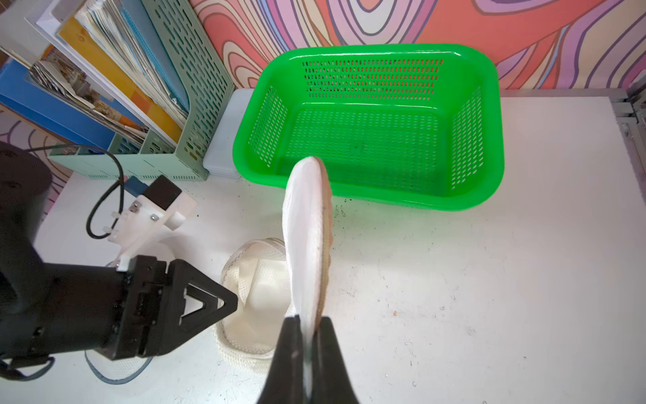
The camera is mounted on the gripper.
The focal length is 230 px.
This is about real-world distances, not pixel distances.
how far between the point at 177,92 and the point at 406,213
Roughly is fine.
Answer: 445 millimeters
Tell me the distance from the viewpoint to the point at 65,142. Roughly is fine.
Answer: 438 millimeters
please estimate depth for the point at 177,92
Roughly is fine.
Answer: 402 millimeters
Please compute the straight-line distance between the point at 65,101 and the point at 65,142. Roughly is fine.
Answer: 120 millimeters
